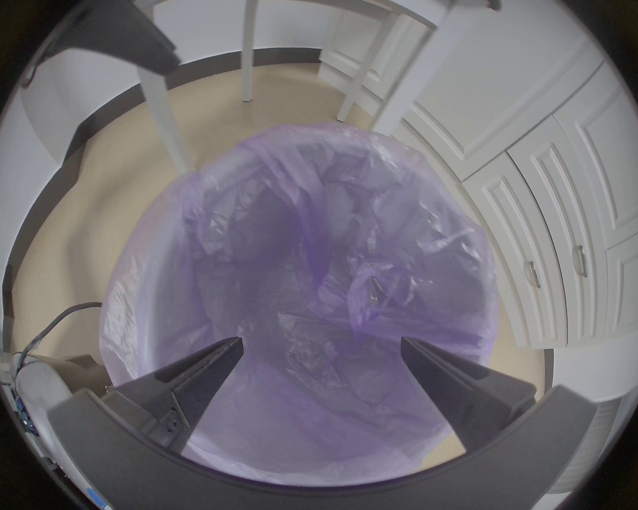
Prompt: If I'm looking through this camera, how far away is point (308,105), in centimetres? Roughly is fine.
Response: ~49 centimetres

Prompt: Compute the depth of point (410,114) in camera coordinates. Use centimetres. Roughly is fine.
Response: ~43 centimetres

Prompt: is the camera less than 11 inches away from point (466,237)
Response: yes

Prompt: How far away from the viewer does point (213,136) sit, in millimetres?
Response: ~363 millimetres

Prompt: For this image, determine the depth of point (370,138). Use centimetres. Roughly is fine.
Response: ~11 centimetres

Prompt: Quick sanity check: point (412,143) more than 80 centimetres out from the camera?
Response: no

